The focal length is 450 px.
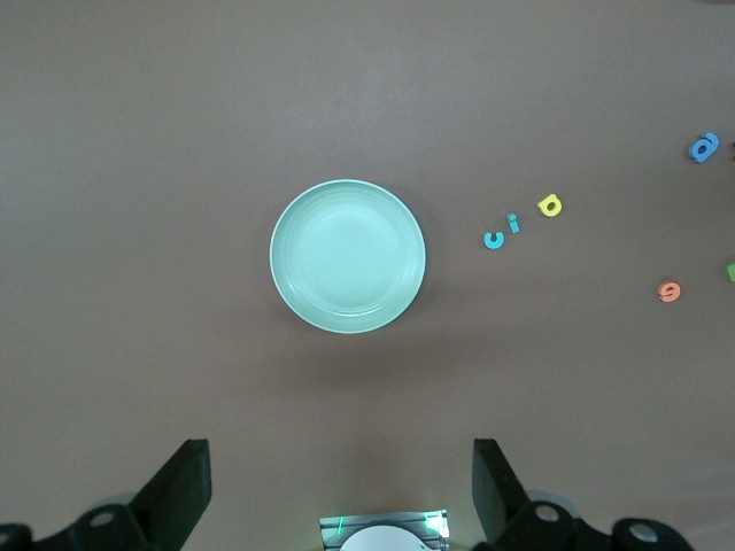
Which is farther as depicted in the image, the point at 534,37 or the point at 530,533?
the point at 534,37

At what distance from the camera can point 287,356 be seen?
0.622 m

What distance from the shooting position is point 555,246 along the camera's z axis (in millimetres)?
580

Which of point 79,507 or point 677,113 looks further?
point 79,507

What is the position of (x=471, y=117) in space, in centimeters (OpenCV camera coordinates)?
(12.4, -20.1, 54.7)

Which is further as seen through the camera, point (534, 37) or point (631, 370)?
point (631, 370)

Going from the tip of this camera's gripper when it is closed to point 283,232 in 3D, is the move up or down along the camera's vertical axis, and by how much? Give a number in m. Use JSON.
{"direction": "up", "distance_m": 0.124}

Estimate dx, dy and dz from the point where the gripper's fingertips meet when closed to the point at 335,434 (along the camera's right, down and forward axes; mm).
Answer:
(-41, 162, 483)

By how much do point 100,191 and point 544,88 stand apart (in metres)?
0.580

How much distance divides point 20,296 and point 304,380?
41.3cm

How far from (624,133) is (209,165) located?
522mm

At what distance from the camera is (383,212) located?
57.0 centimetres

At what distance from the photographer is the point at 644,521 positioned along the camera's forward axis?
9.7 cm

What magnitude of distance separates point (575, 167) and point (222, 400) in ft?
1.884

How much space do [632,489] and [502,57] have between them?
63.4cm

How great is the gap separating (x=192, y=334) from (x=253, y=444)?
18.7 cm

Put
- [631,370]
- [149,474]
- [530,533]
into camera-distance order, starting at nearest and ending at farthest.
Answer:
[530,533]
[631,370]
[149,474]

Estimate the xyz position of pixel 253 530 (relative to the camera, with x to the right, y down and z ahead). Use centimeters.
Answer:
(-18.4, 39.1, 68.9)

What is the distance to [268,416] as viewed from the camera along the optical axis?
0.643m

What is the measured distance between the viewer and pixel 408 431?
64.3 centimetres

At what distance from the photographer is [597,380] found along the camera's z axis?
618 millimetres

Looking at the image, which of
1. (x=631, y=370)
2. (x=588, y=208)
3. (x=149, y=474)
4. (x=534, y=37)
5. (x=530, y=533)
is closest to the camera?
(x=530, y=533)

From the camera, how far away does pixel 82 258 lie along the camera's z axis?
1.968 ft

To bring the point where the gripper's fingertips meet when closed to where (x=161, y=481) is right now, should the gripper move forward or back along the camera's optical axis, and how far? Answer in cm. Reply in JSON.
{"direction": "back", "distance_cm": 4.4}

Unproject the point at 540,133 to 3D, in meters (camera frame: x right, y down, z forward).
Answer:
(0.210, -0.182, 0.549)

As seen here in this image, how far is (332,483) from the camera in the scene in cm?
66.6

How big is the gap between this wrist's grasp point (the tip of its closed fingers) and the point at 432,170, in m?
0.455
